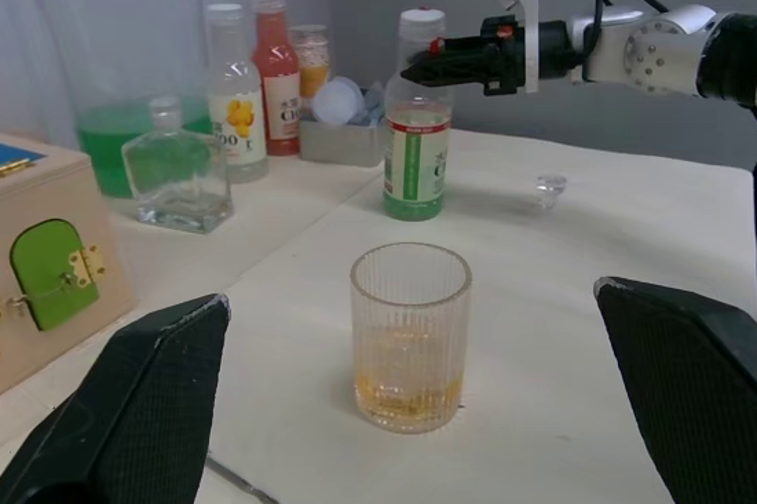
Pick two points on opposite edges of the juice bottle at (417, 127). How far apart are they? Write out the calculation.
Physical span ≈ 19.4 cm
Opposite edges: (415, 220), (421, 10)
Span in pixels = √((421 − 415)² + (220 − 10)²) = 210 px
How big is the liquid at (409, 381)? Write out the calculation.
Physical span ≈ 6.3 cm
Opposite edges: (355, 381), (461, 381)
Span in pixels = 461 − 355 = 106 px
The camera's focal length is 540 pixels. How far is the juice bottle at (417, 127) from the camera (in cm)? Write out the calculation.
Depth = focal length × physical span / span in pixels = 540 × 19.4 / 210 = 49.9 cm
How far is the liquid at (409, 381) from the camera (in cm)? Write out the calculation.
Depth = focal length × physical span / span in pixels = 540 × 6.3 / 106 = 32.1 cm
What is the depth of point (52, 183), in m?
0.361
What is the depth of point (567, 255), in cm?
48.9
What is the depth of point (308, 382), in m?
0.364
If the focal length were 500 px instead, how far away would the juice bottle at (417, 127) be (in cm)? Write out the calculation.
Depth = focal length × physical span / span in pixels = 500 × 19.4 / 210 = 46.2 cm
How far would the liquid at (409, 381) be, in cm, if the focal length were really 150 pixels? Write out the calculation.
Depth = focal length × physical span / span in pixels = 150 × 6.3 / 106 = 8.9 cm
